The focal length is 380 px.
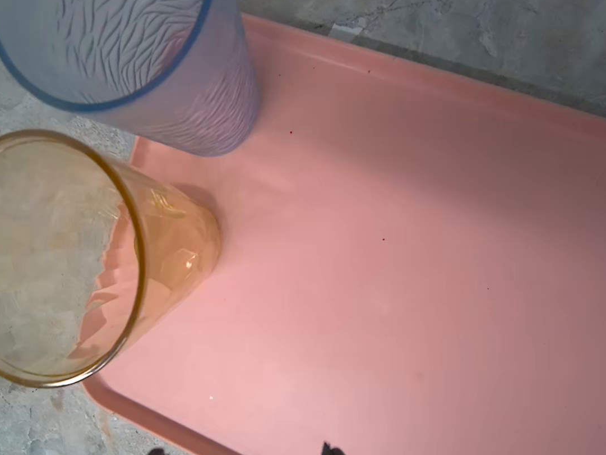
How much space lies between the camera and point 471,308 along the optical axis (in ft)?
0.817

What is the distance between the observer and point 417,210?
0.250 metres

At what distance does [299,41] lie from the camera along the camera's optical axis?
0.813 ft

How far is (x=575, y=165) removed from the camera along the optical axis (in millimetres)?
247

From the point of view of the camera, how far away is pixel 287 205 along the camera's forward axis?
0.252m

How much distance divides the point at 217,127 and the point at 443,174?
0.140 m

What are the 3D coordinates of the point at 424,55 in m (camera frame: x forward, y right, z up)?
(0.252, 0.071, 0.097)

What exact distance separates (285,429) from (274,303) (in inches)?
3.22

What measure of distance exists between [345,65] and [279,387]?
0.200 meters

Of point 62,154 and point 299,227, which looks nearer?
point 62,154

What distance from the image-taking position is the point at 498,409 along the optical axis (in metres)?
0.249

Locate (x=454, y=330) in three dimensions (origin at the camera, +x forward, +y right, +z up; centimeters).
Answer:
(25.0, 9.1, -6.0)

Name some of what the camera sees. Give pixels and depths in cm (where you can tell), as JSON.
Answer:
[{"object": "orange glass", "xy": [38, 260]}, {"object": "tray", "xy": [446, 271], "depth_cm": 24.9}, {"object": "blue glass", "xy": [108, 20]}]

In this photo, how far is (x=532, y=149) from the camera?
247 millimetres

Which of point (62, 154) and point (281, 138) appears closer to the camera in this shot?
point (62, 154)

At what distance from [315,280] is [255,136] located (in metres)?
0.097

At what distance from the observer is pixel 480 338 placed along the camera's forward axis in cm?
24.9
